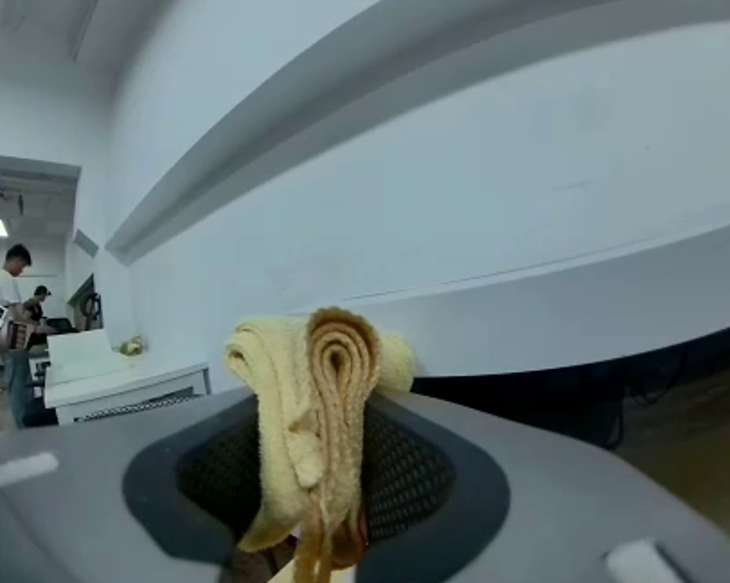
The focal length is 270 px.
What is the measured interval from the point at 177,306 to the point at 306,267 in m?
0.816

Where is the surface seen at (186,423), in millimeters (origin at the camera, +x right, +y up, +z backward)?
(-52, -41, -68)

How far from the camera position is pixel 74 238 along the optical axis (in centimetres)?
127.9

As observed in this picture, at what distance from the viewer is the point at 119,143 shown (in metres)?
1.126

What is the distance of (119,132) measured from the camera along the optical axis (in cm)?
113.6

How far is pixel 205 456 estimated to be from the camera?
0.063m

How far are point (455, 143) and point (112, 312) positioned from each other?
6.880 feet

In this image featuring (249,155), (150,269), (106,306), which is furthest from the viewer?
(106,306)

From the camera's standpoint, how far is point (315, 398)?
0.269 feet

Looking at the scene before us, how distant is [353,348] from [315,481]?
4.7cm

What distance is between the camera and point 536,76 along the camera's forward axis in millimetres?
382

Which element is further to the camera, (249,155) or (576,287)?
(249,155)

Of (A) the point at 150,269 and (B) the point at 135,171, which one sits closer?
(B) the point at 135,171

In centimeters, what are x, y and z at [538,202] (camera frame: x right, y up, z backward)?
(30.6, 14.5, -42.7)

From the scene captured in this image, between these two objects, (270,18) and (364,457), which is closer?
(364,457)

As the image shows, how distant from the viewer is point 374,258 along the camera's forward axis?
1.925ft

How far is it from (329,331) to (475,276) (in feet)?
1.511

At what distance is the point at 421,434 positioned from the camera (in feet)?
0.251

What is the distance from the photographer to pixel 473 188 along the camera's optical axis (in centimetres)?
47.5

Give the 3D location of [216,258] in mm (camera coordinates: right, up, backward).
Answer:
(-529, 112, -876)

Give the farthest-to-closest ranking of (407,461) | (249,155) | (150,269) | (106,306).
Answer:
(106,306), (150,269), (249,155), (407,461)

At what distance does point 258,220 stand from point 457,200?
565 millimetres

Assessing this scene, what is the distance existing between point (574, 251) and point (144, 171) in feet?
4.721
